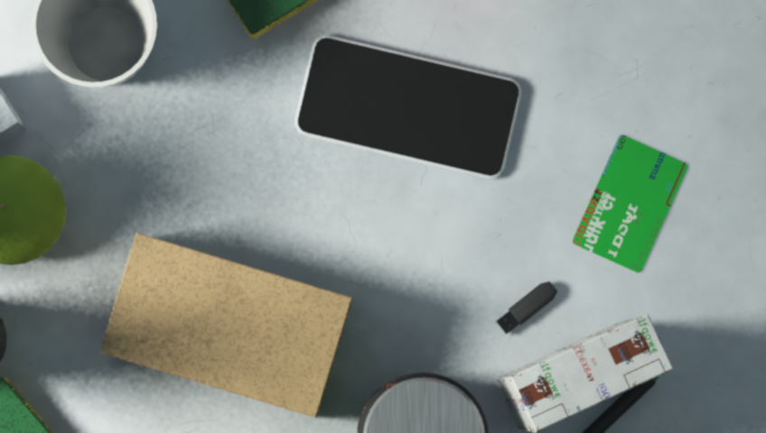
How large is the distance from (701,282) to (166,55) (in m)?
0.413

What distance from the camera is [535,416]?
5.761ft

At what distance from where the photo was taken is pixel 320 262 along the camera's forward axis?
1.938m

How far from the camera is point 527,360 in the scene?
6.350ft

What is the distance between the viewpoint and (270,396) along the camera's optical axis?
186.1cm

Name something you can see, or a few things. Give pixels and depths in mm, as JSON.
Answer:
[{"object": "phone", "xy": [408, 106], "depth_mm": 1938}, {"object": "cup", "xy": [94, 38], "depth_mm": 1942}]

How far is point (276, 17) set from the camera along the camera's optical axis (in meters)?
1.917

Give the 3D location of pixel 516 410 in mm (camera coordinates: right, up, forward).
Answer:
(91, -132, 1859)

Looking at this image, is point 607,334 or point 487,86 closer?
point 607,334

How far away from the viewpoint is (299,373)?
186.2cm

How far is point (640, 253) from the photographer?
1941 millimetres

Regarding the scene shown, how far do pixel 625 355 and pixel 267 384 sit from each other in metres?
0.257

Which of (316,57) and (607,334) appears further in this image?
(316,57)

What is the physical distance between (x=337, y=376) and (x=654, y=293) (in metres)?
0.233

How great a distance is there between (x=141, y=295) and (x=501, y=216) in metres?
0.267

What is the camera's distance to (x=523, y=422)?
6.034 feet

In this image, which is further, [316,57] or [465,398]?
[316,57]

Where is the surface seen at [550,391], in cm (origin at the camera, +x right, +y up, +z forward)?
(10.8, -11.2, 175.7)
